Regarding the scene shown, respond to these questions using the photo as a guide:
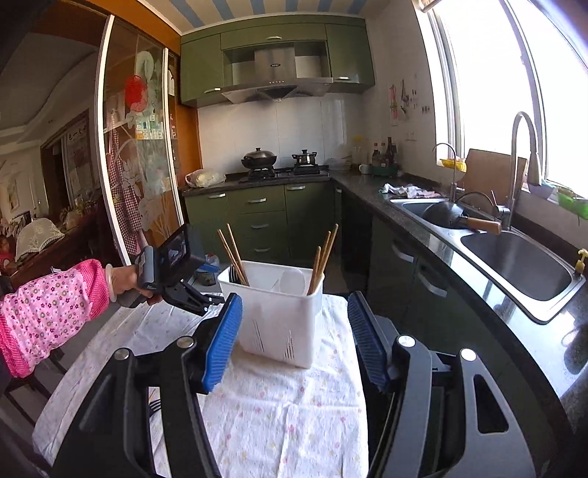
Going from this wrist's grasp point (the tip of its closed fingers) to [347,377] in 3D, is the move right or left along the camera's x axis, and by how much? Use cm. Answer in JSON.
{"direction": "right", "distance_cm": 8.4}

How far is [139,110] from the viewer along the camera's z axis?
1054 millimetres

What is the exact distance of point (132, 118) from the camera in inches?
39.52

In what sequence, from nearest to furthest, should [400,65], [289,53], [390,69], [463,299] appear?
[463,299] → [400,65] → [390,69] → [289,53]

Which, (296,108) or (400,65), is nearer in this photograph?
(400,65)

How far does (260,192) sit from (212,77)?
1.151 meters

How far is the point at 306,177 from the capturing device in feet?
5.673

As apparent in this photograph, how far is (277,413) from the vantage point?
0.248 m

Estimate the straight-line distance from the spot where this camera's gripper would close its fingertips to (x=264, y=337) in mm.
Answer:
220

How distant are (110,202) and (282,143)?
1.669 metres

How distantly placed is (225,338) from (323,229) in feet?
6.007

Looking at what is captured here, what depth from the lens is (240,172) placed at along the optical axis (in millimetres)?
2191

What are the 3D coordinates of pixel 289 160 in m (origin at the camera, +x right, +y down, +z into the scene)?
(-0.028, -0.821, 2.157)

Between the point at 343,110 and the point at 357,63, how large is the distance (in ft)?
1.874

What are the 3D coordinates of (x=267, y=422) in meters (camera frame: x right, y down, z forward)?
(-0.033, 0.243, 0.235)

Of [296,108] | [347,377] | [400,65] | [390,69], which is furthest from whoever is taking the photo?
[296,108]

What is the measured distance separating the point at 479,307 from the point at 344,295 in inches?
51.89

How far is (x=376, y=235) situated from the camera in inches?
35.66

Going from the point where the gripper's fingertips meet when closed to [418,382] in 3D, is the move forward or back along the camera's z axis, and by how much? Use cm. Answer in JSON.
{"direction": "back", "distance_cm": 7.4}

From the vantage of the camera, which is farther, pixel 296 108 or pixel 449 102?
pixel 296 108

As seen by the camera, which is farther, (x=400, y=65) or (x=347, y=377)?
(x=400, y=65)

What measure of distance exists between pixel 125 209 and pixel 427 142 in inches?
74.46

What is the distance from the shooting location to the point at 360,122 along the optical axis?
2010mm

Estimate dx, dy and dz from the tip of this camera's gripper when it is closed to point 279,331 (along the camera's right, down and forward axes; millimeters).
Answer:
(-18, 86, 166)

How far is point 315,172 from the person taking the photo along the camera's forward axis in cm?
187.8

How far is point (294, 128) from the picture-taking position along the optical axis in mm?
2035

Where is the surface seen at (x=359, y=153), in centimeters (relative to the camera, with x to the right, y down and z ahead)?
(67.6, -88.5, 207.3)
